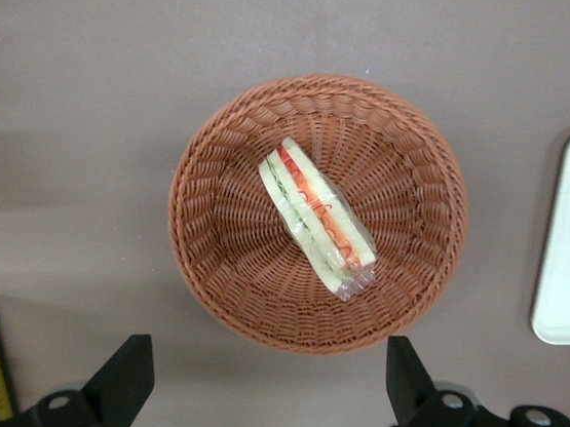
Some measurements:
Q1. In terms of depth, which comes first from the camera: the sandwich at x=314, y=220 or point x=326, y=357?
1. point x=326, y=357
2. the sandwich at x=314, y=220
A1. 2

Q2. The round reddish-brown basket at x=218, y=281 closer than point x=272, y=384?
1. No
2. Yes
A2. 2

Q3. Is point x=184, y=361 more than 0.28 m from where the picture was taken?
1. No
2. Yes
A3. 2

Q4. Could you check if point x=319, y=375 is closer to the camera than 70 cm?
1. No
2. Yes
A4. 2

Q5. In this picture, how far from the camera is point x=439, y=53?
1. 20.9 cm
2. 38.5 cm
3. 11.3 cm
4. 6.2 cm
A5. 2

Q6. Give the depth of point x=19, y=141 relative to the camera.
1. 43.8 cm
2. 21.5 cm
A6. 1

